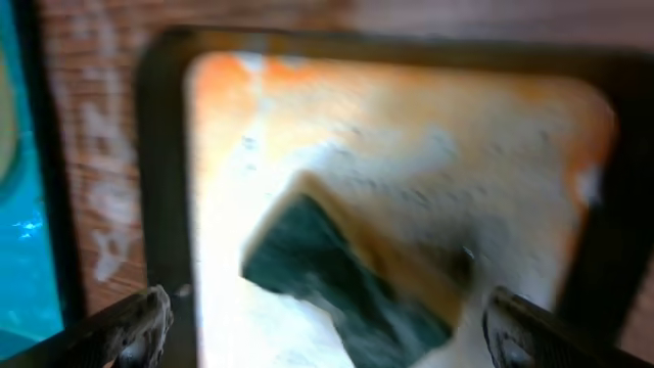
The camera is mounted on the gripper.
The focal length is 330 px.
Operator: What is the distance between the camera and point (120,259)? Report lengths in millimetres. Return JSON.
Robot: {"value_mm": 218}
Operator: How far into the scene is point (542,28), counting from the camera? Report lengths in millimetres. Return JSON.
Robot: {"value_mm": 126}
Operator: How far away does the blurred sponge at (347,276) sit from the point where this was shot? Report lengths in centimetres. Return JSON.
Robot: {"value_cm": 15}
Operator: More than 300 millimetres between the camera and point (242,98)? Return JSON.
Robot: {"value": false}
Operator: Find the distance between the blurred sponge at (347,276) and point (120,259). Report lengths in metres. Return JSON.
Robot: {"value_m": 0.16}
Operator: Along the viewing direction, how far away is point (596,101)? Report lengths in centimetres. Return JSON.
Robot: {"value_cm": 12}
